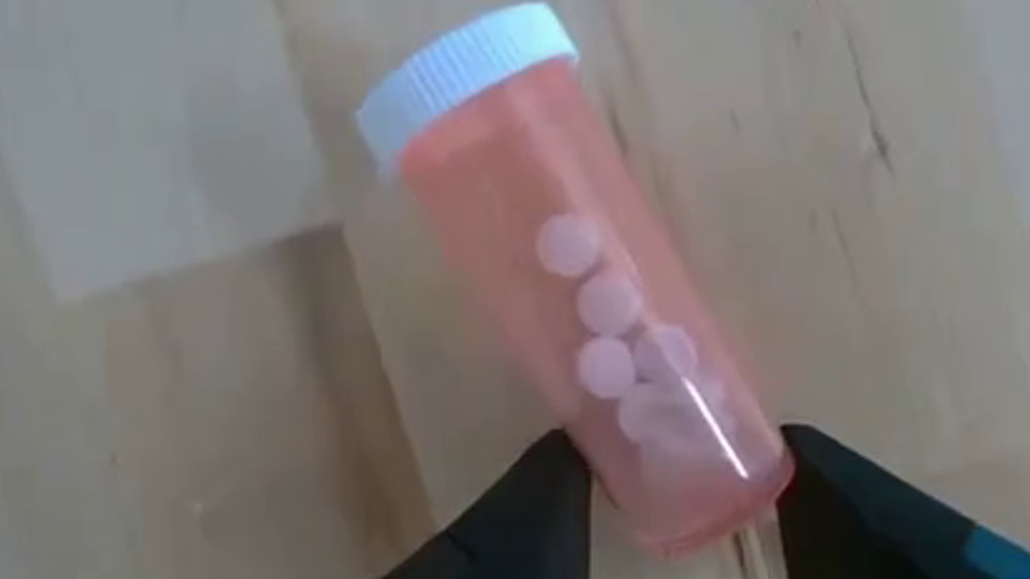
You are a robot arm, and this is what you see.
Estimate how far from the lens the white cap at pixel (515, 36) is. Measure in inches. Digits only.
3.3
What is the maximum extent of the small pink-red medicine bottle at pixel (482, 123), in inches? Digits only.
2.4
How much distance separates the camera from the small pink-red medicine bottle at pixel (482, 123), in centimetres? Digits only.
8.5
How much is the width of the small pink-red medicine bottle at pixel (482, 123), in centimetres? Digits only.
2.2
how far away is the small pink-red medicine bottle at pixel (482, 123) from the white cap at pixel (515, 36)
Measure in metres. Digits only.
0.010
